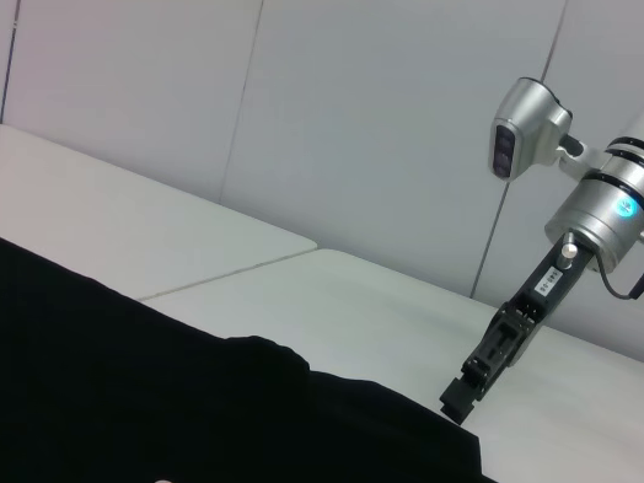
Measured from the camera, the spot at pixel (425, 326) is 78 centimetres away.
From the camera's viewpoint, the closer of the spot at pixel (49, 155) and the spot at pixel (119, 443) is the spot at pixel (119, 443).
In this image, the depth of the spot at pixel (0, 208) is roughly 78 centimetres.
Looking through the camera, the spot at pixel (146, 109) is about 109 centimetres away.
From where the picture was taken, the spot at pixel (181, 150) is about 108 centimetres away.
